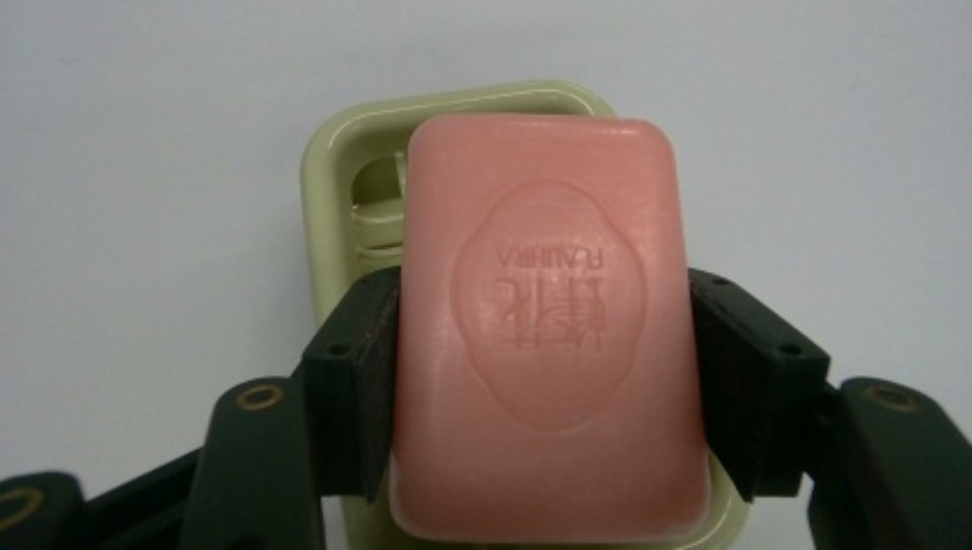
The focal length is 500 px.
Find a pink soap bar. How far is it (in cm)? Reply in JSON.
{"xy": [549, 450], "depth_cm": 6.9}
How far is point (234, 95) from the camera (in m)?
0.16
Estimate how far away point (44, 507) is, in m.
0.05
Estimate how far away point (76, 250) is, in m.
0.14
